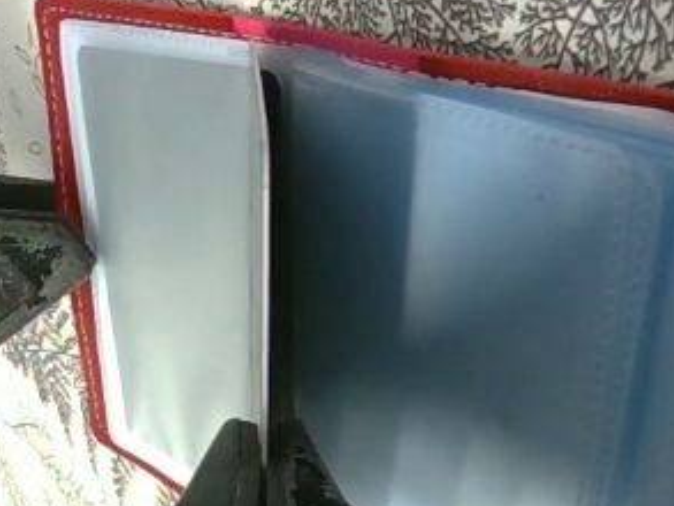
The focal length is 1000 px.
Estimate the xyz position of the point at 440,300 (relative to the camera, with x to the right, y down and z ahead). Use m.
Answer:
(0.013, 0.006, 0.131)

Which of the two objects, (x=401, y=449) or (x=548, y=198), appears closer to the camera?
(x=548, y=198)

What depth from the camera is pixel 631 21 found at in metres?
0.113

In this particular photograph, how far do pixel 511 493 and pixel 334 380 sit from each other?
1.34 inches

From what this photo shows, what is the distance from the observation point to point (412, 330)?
136 mm

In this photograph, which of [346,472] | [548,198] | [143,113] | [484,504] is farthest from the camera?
[143,113]

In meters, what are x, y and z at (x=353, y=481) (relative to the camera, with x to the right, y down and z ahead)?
(0.002, 0.036, 0.153)

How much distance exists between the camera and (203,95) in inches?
6.34

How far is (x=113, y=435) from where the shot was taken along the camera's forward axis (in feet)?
0.723

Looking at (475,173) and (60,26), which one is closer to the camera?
(475,173)

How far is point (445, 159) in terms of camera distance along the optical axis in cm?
12.3

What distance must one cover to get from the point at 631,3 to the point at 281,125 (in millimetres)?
53

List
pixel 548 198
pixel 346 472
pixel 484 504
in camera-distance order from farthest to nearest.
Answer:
1. pixel 346 472
2. pixel 484 504
3. pixel 548 198

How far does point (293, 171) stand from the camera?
14.7 cm

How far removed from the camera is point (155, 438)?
0.670 ft

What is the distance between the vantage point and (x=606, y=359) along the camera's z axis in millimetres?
113

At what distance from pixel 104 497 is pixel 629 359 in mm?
181

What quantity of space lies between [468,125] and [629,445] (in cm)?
4.1

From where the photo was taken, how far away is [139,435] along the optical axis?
20.9 cm

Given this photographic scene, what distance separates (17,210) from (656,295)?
5.30 inches

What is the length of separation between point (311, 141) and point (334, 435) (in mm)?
46

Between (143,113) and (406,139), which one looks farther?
(143,113)

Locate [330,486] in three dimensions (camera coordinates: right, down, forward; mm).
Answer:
(-1, 25, 107)
